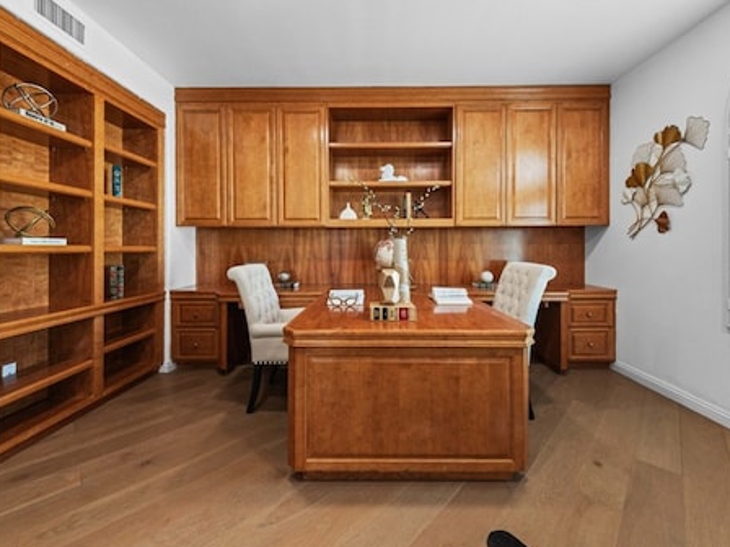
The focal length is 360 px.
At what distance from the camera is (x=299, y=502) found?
1.71 metres

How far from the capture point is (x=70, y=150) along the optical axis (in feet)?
8.20

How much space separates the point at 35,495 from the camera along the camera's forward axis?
69.6 inches

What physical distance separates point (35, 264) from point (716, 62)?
4674 mm

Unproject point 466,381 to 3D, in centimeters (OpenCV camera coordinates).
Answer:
(48, 50, 174)

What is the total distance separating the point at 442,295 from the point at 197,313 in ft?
7.44

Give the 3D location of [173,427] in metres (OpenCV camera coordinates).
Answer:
(-1.20, 0.95, 2.39)

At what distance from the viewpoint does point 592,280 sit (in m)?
3.67

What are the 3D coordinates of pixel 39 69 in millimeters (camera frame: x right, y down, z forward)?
(-1940, -1236, 2145)

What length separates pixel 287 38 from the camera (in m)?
2.55

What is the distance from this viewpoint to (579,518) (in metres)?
1.59

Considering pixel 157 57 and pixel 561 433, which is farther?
pixel 157 57

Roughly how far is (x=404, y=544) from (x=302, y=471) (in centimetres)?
58

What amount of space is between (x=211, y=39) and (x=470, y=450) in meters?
3.14

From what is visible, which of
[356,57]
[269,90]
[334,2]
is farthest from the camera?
[269,90]

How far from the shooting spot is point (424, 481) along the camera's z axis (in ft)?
6.02

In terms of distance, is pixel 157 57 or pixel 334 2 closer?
pixel 334 2

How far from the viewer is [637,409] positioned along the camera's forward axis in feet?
8.42

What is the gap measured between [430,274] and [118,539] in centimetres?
305

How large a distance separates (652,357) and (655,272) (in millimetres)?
675

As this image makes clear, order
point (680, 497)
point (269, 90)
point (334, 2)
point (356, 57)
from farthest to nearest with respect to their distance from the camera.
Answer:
point (269, 90), point (356, 57), point (334, 2), point (680, 497)

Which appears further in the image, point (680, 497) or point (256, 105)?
point (256, 105)

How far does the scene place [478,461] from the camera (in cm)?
177
